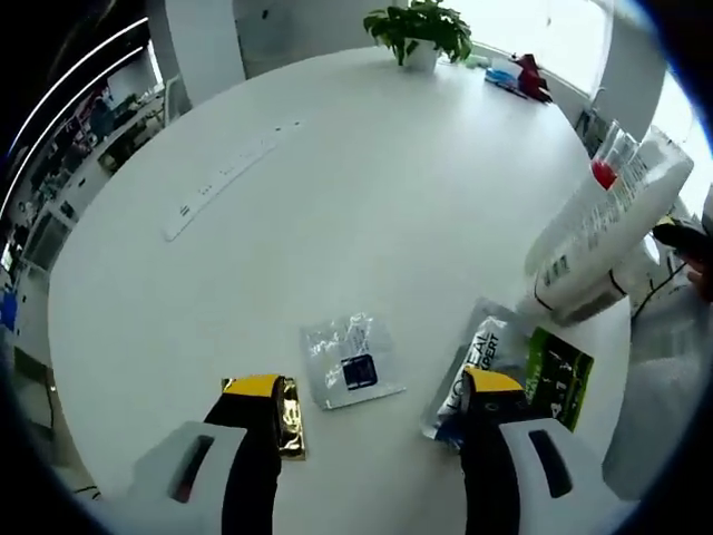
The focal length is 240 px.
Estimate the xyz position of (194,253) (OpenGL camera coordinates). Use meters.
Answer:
(-0.178, 0.015, -0.206)

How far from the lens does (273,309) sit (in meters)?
0.18

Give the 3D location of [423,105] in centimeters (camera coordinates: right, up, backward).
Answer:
(12.4, 32.3, -37.8)

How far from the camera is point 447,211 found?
0.740ft

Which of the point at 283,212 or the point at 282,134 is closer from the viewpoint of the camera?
the point at 283,212

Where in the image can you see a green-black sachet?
(559, 377)

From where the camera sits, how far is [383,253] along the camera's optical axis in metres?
0.20

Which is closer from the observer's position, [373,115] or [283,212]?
[283,212]

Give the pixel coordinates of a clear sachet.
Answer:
[351, 362]

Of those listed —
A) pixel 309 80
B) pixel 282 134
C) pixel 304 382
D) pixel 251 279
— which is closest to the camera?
pixel 304 382

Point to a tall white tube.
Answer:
[607,229]

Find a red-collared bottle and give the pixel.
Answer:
[603,173]

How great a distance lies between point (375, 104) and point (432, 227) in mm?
320

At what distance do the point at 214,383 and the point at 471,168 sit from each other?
363 mm

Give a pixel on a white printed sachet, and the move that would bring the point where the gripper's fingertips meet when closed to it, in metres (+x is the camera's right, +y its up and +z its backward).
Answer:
[479,362], offset (0.090, -0.020, -0.025)

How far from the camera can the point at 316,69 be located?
1.924 ft

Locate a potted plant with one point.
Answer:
[421,31]

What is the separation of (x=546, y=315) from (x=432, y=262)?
0.12 metres

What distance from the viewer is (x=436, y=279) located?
188 millimetres

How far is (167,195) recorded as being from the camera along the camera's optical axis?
0.867 ft

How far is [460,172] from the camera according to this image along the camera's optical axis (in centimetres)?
26.1

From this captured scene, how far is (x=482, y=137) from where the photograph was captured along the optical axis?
0.32 m
